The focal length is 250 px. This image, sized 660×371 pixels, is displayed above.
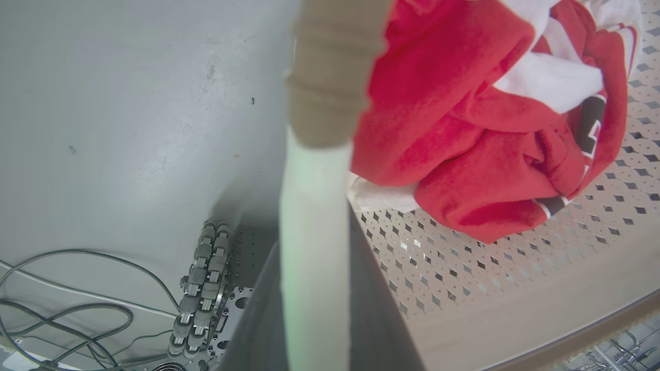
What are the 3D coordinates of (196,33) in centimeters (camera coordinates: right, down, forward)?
(-14.4, -15.7, 27.0)

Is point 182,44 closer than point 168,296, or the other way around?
point 182,44

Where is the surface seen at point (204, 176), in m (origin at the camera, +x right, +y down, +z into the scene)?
(-0.169, 0.000, 0.343)

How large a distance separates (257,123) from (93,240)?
293mm

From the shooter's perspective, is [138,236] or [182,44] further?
[138,236]

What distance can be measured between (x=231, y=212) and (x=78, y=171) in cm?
19.3

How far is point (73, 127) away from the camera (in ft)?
0.926

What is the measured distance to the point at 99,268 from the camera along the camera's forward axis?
0.368m

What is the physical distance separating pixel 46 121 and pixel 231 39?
0.766ft

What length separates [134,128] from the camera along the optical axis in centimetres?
29.8

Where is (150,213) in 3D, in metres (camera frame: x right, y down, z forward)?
(-0.250, 0.051, 0.348)

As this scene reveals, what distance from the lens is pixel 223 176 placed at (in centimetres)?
34.9

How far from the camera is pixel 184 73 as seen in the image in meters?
0.285

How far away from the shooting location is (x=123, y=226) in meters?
0.348

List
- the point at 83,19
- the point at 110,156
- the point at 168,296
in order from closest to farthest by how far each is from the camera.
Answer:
the point at 83,19, the point at 110,156, the point at 168,296

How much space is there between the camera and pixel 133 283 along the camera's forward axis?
1.287 feet

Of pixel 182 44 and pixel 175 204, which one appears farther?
pixel 175 204

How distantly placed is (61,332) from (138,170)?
36.6 centimetres

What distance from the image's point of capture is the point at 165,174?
1.084ft

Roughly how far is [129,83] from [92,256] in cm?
26.7

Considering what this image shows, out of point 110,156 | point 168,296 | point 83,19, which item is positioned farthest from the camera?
point 168,296

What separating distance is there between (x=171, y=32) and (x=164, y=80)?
2.08 inches

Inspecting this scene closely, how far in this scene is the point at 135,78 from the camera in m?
0.276
